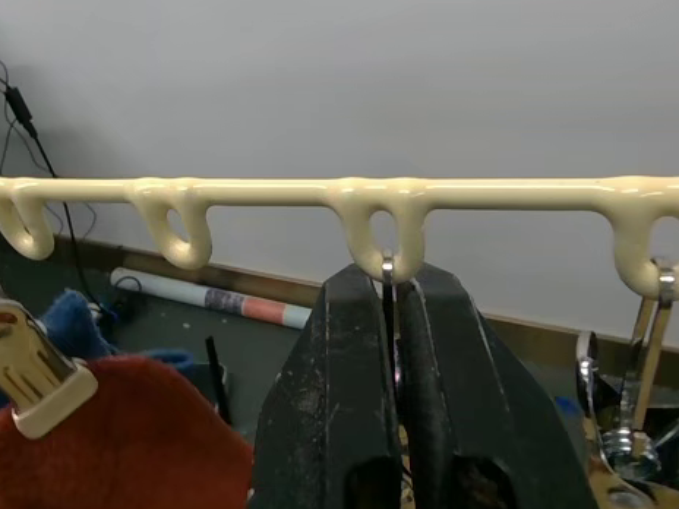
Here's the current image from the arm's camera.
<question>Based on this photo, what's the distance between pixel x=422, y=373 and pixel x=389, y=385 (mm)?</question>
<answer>about 6mm</answer>
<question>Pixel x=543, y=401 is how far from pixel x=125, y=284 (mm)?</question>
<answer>about 1296mm</answer>
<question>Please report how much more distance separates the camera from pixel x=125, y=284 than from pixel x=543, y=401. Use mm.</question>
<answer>about 1195mm</answer>
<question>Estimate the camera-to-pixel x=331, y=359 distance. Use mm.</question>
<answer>about 69mm</answer>
